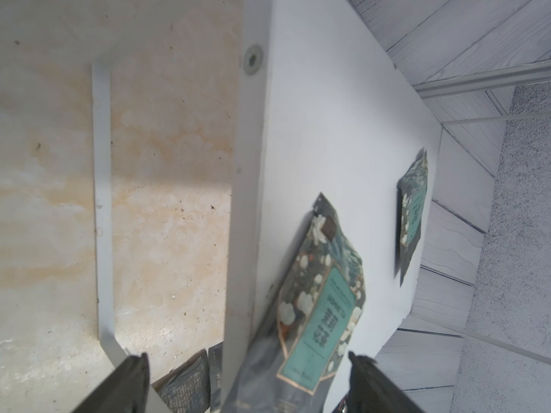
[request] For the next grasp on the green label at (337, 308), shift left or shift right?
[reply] right
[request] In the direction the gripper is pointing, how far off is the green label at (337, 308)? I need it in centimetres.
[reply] 1.9
